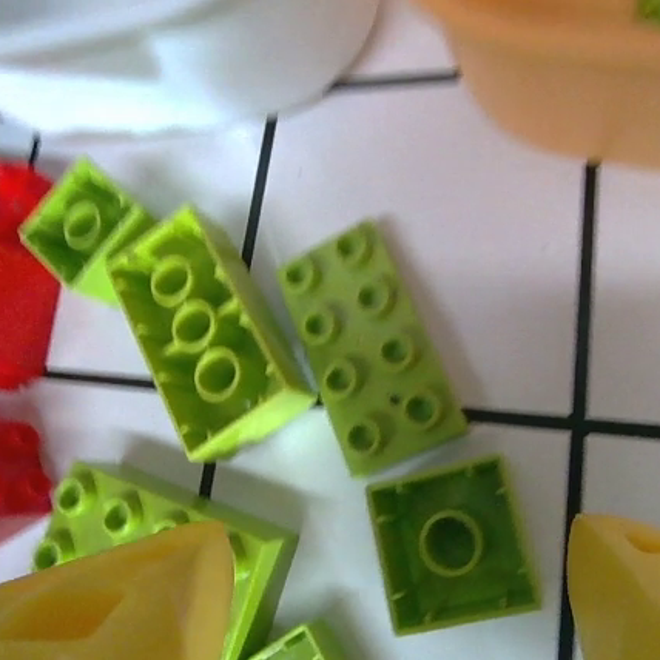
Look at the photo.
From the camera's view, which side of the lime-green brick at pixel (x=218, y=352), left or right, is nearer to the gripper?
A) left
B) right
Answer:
B
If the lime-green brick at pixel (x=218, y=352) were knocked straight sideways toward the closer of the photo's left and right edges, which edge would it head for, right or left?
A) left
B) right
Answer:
A
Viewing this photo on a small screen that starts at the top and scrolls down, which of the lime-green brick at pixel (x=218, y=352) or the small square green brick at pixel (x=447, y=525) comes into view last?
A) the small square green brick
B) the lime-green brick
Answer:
A
